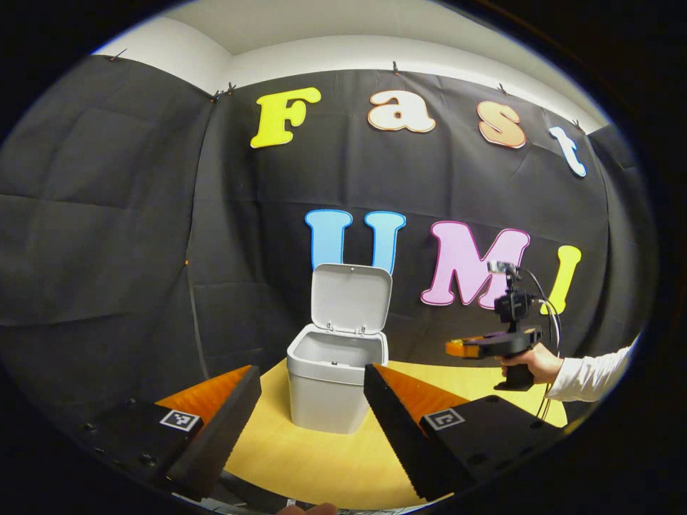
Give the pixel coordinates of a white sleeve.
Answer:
(597, 373)

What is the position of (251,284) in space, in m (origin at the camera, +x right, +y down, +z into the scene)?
(-0.371, 0.123, 0.868)

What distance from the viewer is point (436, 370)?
0.78 metres

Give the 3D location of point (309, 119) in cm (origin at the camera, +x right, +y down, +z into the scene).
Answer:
(-10.8, -59.9, 71.7)

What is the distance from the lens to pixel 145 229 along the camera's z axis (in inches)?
21.06

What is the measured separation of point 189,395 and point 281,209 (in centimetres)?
77.0

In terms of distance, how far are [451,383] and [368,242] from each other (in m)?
0.69

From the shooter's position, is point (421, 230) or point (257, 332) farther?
point (257, 332)

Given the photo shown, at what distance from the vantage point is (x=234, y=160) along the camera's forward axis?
2.531 feet

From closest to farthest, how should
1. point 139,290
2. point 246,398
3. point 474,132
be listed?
point 246,398, point 139,290, point 474,132

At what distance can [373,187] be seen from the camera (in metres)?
0.71

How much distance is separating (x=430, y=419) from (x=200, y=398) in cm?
10.8

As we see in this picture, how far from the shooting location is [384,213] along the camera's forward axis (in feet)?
2.35

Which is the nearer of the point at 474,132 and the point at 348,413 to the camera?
the point at 348,413

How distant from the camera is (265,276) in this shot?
0.85m

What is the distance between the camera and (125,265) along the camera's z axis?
46.8 centimetres

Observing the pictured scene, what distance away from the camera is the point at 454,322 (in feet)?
2.41

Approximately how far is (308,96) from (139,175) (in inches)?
28.16
